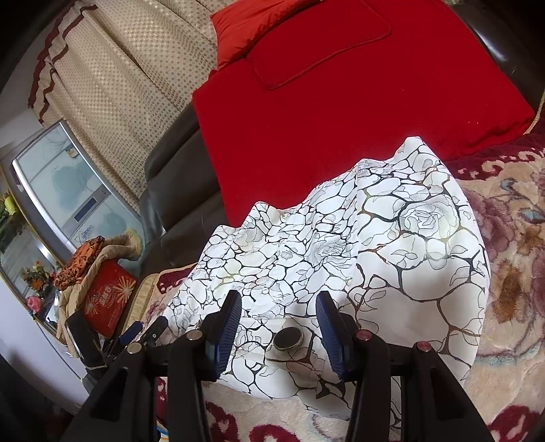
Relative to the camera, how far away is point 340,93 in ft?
1.187

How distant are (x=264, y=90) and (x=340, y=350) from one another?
1.878 ft

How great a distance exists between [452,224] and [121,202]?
1.488 meters

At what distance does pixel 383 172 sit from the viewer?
0.797 ft

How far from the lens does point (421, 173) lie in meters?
0.196

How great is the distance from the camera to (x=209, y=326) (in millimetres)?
88

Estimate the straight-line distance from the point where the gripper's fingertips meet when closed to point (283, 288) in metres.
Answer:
0.117

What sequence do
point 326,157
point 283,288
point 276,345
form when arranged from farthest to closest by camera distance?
point 326,157
point 283,288
point 276,345

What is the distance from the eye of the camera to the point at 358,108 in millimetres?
355

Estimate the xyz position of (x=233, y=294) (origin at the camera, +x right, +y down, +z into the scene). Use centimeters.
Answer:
(-2.5, 3.4, 11.9)

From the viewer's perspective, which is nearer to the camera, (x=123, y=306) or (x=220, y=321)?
(x=220, y=321)

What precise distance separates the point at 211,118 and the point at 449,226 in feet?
2.067

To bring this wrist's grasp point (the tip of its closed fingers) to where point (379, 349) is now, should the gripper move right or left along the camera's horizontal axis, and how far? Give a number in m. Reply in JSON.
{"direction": "right", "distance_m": 0.039}

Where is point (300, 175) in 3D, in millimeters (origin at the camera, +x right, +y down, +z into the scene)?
(55, -139, 449)

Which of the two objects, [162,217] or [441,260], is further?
[162,217]

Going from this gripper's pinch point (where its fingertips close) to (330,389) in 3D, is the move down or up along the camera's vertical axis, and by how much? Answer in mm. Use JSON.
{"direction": "down", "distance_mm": 70}

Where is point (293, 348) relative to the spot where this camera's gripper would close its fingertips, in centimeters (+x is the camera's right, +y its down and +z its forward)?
(1.3, 5.5, 2.6)

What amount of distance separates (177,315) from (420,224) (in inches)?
14.54

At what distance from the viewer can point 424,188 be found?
0.183 metres

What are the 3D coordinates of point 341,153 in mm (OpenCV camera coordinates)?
(137, -175, 396)

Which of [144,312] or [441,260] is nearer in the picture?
[441,260]

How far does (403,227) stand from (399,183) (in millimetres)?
68

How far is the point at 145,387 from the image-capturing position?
51 mm

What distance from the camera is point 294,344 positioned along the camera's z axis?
156 mm

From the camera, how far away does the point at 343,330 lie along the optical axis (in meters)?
0.083

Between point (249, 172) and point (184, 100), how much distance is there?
0.602 m

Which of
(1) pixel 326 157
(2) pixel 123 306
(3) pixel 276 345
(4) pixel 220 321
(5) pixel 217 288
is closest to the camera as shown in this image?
(4) pixel 220 321
